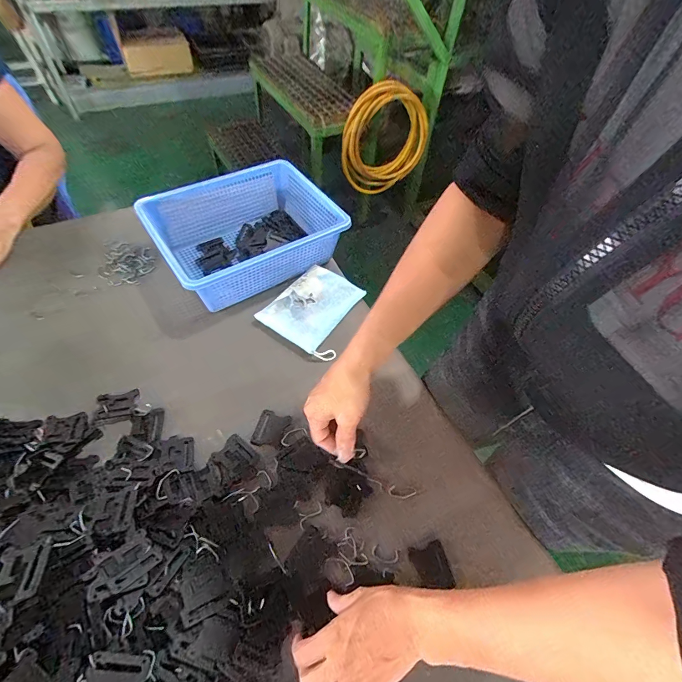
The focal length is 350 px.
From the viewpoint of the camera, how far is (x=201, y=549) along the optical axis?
0.396m

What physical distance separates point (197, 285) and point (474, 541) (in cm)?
49.9

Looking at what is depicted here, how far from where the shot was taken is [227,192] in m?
0.690

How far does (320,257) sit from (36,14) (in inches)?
88.51

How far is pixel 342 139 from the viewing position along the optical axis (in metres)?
1.394

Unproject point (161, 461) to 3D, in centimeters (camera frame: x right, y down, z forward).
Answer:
(-22.7, 15.3, 44.9)

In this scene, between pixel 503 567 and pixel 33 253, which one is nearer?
pixel 503 567

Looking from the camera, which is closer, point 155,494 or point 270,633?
point 270,633

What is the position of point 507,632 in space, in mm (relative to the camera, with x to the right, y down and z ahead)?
(115, 202, 245)

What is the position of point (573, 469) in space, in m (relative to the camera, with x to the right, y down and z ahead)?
(0.222, 0.122, 0.337)

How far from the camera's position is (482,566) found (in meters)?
0.417

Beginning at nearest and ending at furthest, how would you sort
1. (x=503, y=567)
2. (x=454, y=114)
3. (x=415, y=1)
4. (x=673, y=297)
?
(x=673, y=297) → (x=503, y=567) → (x=415, y=1) → (x=454, y=114)

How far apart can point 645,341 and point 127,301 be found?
70.4 cm

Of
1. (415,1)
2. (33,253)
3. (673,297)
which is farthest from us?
(415,1)

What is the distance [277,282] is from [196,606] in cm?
47.5

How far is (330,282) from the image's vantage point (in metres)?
0.635

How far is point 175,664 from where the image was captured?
1.097ft

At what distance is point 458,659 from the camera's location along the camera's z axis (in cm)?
27.0

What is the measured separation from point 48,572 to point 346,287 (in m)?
0.521

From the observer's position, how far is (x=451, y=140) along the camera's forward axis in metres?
1.621

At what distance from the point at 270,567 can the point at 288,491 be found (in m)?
0.083

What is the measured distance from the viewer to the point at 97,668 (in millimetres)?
316

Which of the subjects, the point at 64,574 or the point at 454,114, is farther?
the point at 454,114
